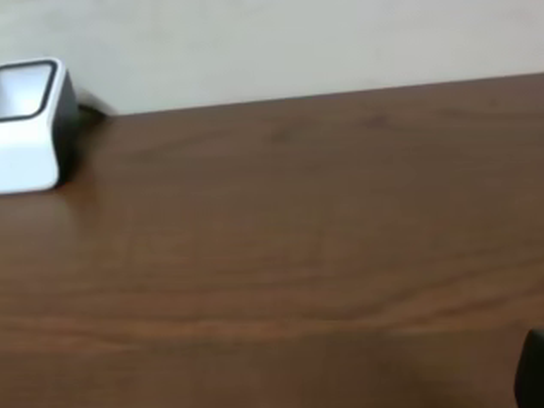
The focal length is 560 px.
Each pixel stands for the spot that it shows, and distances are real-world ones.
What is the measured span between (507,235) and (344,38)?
276 mm

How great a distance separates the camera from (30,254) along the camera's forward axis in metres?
0.40

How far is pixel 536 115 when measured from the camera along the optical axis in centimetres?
50.5

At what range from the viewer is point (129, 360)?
0.31 metres

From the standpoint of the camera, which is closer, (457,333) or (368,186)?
(457,333)

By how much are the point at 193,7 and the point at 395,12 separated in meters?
0.20

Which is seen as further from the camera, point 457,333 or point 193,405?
point 457,333

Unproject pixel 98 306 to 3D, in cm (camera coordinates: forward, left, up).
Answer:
(35.1, 11.2, -6.5)

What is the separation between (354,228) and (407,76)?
0.834 ft

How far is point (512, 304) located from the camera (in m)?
0.32

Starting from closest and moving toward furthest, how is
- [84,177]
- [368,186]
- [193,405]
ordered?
[193,405], [368,186], [84,177]

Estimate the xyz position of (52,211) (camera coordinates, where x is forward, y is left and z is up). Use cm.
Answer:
(45.1, 18.4, -0.6)

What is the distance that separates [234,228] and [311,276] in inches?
3.06

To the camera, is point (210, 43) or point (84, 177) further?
point (210, 43)

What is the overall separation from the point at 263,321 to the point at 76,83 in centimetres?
38.4

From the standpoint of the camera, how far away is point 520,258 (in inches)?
13.95

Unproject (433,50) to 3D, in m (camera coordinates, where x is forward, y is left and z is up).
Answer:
(0.568, -0.160, 0.155)

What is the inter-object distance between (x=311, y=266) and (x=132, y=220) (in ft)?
0.49

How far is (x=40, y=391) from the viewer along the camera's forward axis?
29.9 cm

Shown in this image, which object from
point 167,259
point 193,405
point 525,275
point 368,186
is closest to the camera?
point 193,405

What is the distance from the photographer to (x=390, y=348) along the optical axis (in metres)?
0.30

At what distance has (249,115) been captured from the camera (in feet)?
1.86

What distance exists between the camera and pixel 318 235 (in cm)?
39.2
